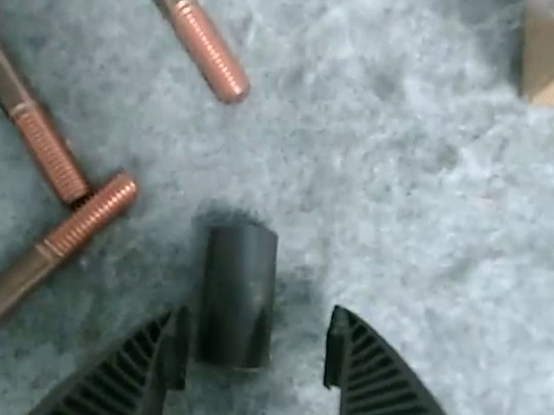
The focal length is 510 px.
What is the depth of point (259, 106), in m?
0.14
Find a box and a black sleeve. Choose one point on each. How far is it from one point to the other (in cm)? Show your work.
Box: pixel (552, 23), depth ~ 12.8 cm
Black sleeve: pixel (236, 293), depth ~ 12.1 cm
Gap across the image ~ 10.3 cm
Depth gap = 12.8 - 12.1 = 0.7 cm
Total distance = sqrt(gap across the image**2 + depth gap**2) = sqrt(10.3**2 + 0.7**2) = 10.3 cm
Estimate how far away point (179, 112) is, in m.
0.14
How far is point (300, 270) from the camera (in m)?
0.13
